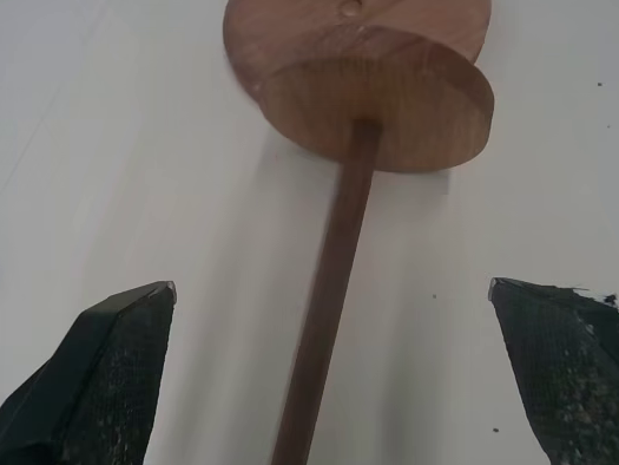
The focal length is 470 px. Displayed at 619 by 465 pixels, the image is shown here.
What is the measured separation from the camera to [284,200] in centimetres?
22.4

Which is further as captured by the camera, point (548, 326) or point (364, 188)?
point (364, 188)

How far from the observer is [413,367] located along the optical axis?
0.185m

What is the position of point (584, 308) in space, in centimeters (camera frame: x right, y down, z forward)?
(4.4, 1.2, 7.6)

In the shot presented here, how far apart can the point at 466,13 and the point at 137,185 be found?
0.623ft

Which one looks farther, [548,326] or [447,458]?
[447,458]

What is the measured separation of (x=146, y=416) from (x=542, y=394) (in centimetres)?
7.2

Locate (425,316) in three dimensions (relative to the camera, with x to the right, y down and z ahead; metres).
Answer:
(0.048, 0.035, 0.193)

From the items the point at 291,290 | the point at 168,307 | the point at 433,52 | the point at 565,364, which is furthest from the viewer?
the point at 291,290

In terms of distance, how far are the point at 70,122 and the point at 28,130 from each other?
26 millimetres

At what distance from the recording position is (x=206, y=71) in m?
0.262

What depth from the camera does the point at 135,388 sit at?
0.251 feet

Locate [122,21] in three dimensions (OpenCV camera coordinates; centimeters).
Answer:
(-11.6, -13.0, 28.9)

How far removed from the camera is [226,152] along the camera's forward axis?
0.783 feet

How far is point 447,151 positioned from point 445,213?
0.036 meters

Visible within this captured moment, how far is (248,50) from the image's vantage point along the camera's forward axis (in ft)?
0.816

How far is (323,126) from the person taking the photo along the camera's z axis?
18.6 centimetres

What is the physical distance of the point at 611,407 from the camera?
66 millimetres

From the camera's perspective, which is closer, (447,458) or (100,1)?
(447,458)

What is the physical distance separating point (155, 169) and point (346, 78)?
0.414ft

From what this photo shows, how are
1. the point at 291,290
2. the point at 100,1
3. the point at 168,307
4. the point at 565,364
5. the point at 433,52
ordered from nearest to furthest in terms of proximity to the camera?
the point at 565,364
the point at 168,307
the point at 433,52
the point at 291,290
the point at 100,1

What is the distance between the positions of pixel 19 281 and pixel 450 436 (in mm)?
214

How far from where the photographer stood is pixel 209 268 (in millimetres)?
215
